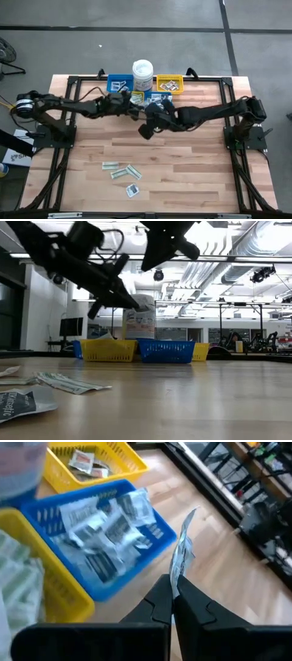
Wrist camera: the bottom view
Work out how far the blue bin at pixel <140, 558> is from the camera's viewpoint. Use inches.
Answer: 9
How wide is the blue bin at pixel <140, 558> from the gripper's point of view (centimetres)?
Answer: 11
